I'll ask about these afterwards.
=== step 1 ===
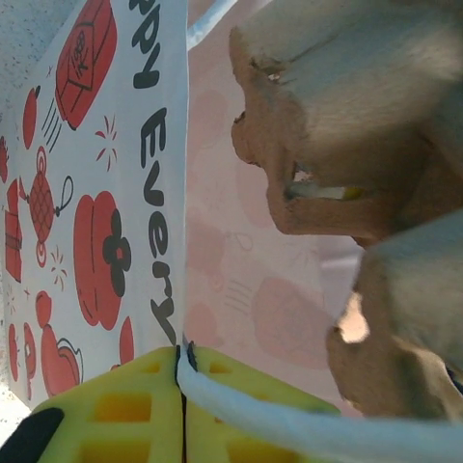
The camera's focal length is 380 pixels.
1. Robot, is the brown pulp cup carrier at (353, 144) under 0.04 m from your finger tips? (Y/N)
N
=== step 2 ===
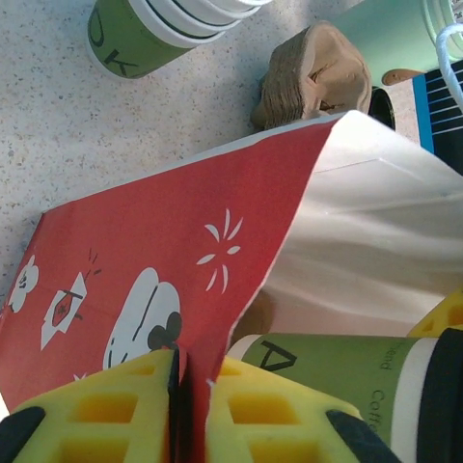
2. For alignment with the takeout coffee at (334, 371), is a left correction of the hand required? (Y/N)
N
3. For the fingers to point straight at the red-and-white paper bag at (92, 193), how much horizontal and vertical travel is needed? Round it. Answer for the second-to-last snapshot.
0.04 m to the left; 0.02 m up
